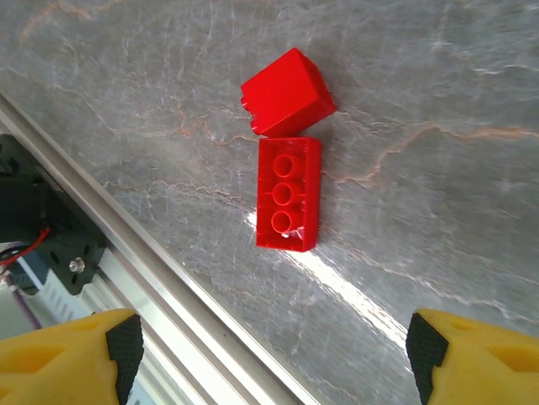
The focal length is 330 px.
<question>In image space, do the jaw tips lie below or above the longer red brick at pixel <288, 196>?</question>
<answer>Below</answer>
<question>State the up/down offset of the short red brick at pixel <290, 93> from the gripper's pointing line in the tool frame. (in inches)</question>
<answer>Up by 1.9 inches</answer>
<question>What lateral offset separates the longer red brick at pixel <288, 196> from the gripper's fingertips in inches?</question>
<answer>Right by 0.3 inches</answer>
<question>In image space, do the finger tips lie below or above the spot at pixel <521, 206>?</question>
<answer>Below</answer>
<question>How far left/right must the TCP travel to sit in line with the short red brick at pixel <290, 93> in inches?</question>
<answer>Right by 0.4 inches</answer>
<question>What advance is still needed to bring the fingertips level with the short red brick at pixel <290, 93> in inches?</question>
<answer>Approximately 4.4 inches</answer>
